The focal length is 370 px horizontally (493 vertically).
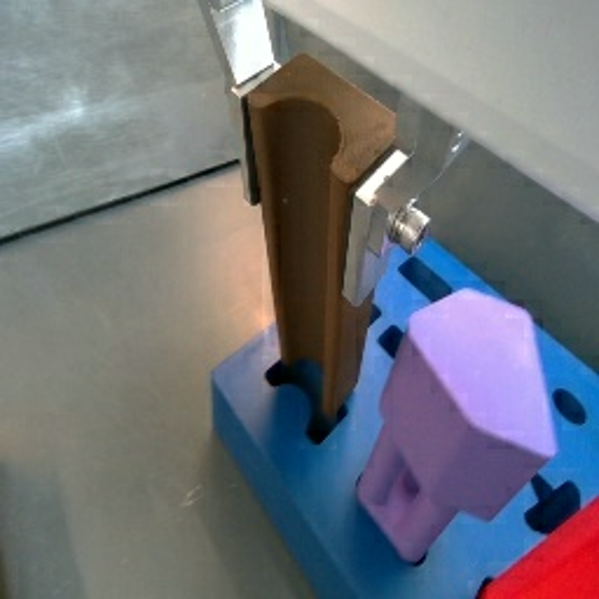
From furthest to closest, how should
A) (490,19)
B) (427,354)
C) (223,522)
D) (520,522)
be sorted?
(223,522), (520,522), (427,354), (490,19)

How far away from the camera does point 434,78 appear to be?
0.074 m

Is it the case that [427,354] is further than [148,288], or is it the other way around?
[148,288]

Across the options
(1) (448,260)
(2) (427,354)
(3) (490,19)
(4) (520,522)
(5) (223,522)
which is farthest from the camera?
(1) (448,260)

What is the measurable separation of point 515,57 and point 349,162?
0.058 m

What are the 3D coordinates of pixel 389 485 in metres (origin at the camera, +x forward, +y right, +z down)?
(0.184, 0.049, 0.071)

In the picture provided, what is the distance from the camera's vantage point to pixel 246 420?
0.733ft

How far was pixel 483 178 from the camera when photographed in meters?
0.364

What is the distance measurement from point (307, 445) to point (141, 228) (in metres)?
0.268

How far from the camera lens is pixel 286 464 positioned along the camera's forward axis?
211 mm

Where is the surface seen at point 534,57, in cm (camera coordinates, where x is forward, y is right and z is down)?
(6.1, 4.1, -3.1)

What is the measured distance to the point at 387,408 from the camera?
0.158 meters

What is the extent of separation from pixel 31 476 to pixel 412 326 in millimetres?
253

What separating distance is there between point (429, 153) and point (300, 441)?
154 mm

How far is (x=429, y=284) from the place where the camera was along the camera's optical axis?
32.8cm

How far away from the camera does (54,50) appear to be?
0.378 meters

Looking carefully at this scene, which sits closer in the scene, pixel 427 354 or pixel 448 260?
pixel 427 354

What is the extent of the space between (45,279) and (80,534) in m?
0.190

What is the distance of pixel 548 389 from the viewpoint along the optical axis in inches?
10.40

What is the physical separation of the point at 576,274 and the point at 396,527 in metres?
0.256

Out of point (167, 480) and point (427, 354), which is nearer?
point (427, 354)

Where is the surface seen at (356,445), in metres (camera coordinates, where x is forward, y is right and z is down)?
(0.222, 0.039, 0.067)

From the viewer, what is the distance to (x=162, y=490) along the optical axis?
9.62 inches
